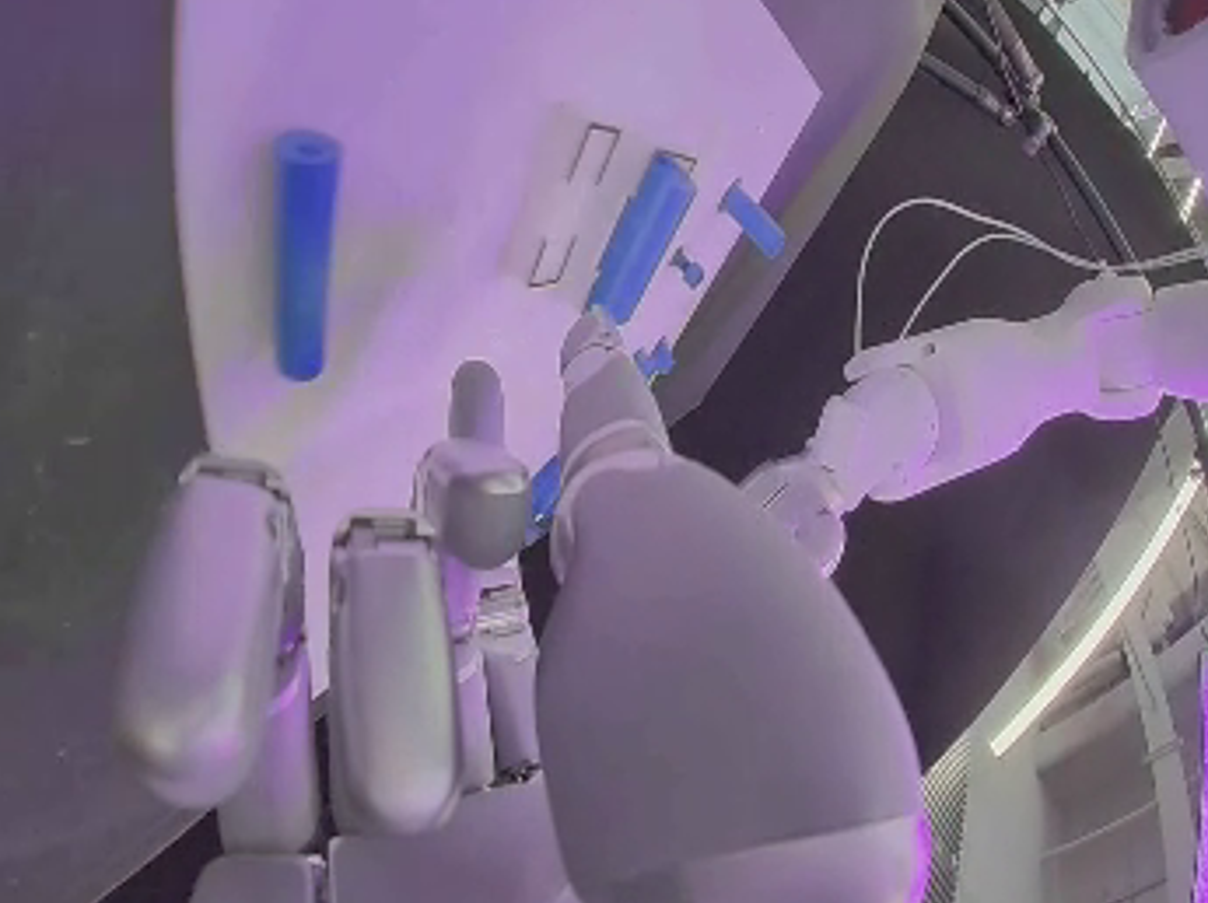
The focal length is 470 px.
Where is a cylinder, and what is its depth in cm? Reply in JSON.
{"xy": [306, 250], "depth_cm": 8.9}
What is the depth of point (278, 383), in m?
0.125
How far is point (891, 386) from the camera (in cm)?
33.2
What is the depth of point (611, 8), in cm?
11.9
